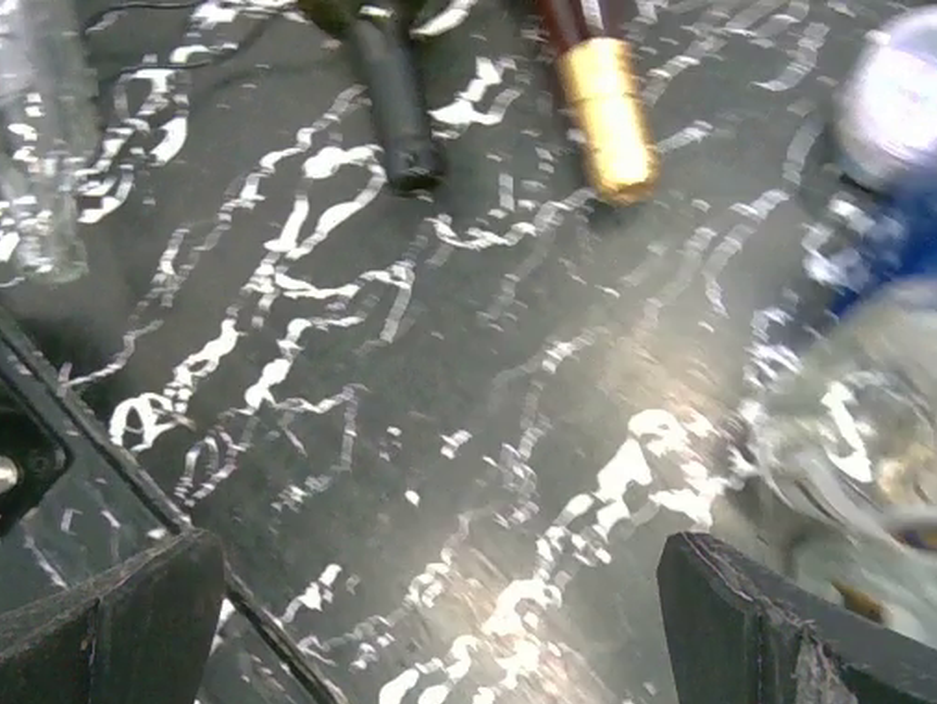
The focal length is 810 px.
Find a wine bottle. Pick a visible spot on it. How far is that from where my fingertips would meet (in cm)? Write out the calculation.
Where the fingertips would meet: pixel (442, 548), depth ~ 14.9 cm
Wine bottle: pixel (600, 97), depth ~ 33.8 cm
Ahead = object depth - fingertip depth = 33.8 - 14.9 = 18.9 cm
Right of the fingertips ~ 5.7 cm
Down from the fingertips ~ -16.8 cm
Straight-line distance = sqrt(ahead**2 + right**2 + down**2) = sqrt(18.9**2 + 5.7**2 + (-16.8)**2) = 25.9 cm
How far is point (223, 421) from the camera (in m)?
0.421
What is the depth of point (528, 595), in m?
0.394
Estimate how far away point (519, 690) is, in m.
0.394
